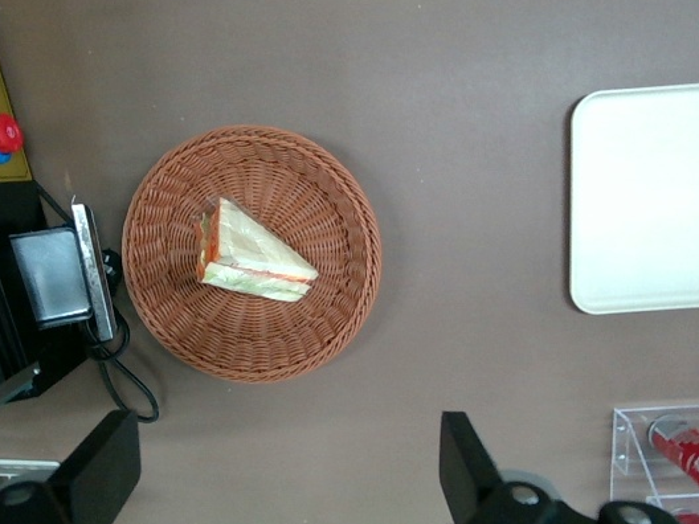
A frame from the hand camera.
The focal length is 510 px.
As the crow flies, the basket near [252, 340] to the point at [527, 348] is 35 cm.
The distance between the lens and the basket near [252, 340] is 63 cm.
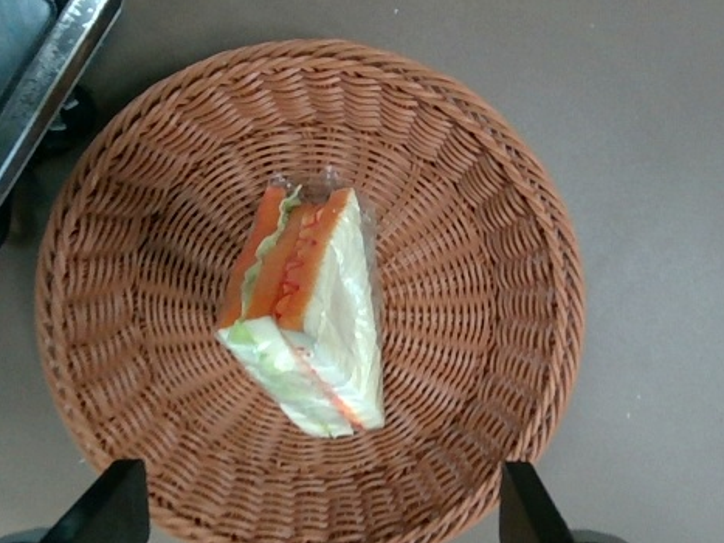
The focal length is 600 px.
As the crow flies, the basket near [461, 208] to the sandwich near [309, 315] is 15 cm.
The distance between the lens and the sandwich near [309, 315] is 24 cm.
